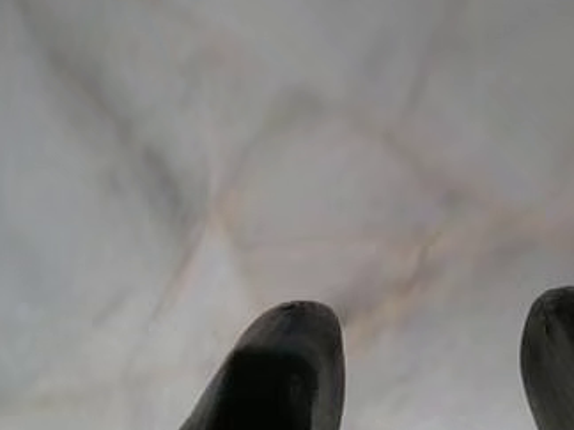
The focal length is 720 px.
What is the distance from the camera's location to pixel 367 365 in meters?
0.668

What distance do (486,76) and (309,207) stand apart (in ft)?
0.670

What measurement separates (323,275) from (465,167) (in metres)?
0.168

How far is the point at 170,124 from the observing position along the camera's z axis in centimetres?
74.3

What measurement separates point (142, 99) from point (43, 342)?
28.0 cm

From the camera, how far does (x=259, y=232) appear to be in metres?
0.707

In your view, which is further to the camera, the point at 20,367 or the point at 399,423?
the point at 20,367

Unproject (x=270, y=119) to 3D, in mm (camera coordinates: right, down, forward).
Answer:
(-14, -91, 708)

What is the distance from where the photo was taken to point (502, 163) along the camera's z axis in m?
0.637

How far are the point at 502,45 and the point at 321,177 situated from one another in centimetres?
20.6

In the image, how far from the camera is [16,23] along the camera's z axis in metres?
0.843

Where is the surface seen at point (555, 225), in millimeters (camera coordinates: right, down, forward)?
(241, 9, 620)

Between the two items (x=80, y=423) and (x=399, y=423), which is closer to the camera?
(x=399, y=423)

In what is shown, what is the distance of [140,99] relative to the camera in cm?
75.8

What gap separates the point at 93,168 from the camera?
0.779m

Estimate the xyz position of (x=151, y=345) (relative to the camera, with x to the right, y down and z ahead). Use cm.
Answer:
(-13.6, 13.5, 74.3)

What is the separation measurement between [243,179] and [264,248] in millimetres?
71

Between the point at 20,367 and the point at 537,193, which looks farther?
the point at 20,367

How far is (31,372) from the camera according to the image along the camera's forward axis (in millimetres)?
803

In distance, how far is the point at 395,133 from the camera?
26.32 inches

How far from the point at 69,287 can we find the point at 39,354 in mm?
84
